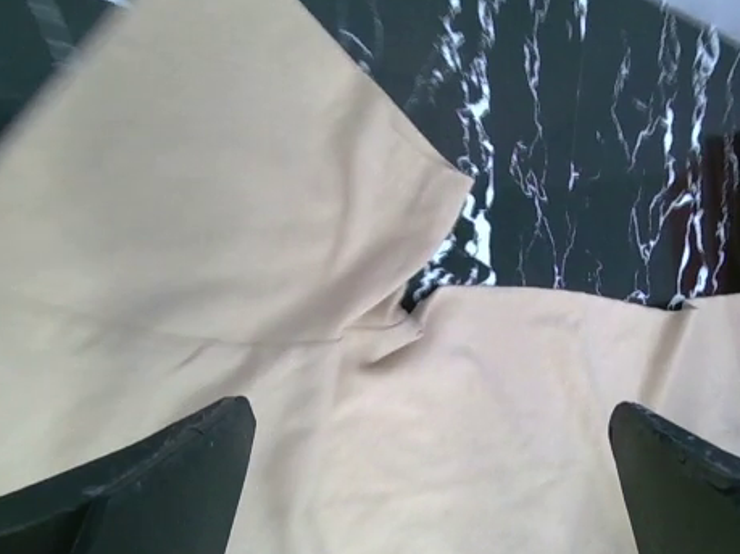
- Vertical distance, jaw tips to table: 167 millimeters
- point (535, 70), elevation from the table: 0 millimeters
